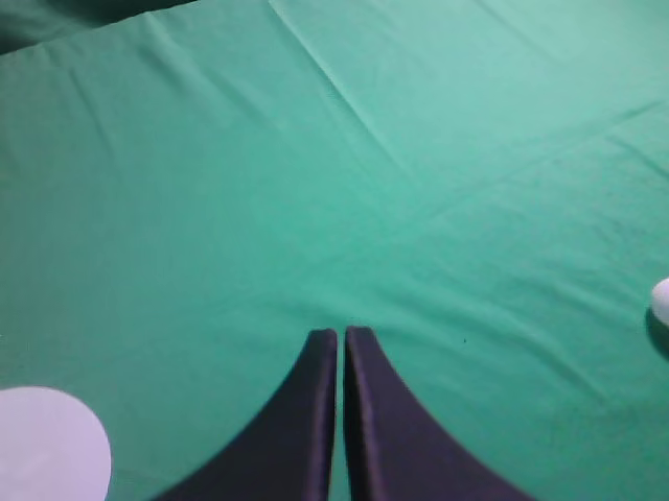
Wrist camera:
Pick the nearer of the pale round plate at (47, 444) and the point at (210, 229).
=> The pale round plate at (47, 444) is the nearer one.
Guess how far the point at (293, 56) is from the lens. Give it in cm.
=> Roughly 53.7 cm.
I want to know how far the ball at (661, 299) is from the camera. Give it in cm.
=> Approximately 38.3 cm.
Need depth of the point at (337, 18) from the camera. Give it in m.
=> Looks like 0.573 m.
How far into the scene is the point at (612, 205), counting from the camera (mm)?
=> The depth is 455 mm.
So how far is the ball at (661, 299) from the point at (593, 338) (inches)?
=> It comes to 2.2 in.
